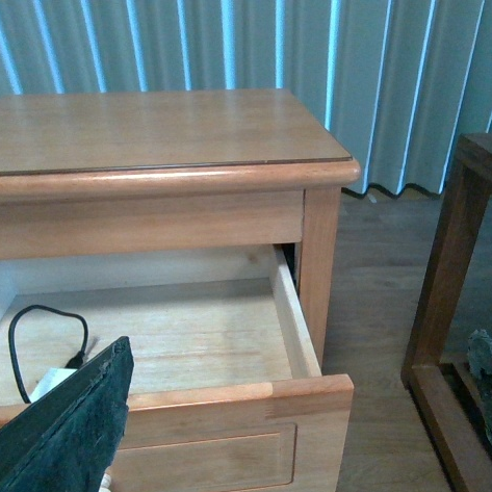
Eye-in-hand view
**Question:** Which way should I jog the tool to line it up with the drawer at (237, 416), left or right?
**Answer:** left

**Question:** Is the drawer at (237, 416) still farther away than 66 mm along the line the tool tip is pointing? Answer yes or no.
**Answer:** yes

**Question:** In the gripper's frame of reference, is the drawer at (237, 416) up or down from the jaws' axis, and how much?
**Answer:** 161 mm down

